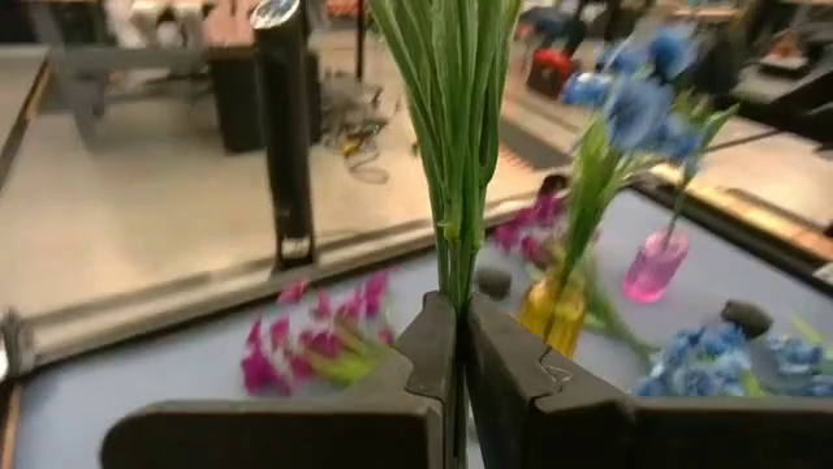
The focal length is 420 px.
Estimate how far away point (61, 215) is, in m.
1.873
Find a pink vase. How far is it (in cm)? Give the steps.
Location: (660, 255)
Edges: (635, 300), (675, 231)
Apparent span = sqrt((675 - 635)^2 + (300 - 231)^2) = 80 px
True span: about 9.3 cm
Depth = focal length * true span / apparent span = 420 * 9.3 / 80 = 48.8 cm
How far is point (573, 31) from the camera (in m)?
3.770
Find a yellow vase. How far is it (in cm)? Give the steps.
Location: (544, 305)
Edges: (525, 300), (584, 320)
Apparent span = sqrt((584 - 525)^2 + (320 - 300)^2) = 62 px
True span: about 5.3 cm
Depth = focal length * true span / apparent span = 420 * 5.3 / 62 = 35.9 cm
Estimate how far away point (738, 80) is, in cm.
30.0
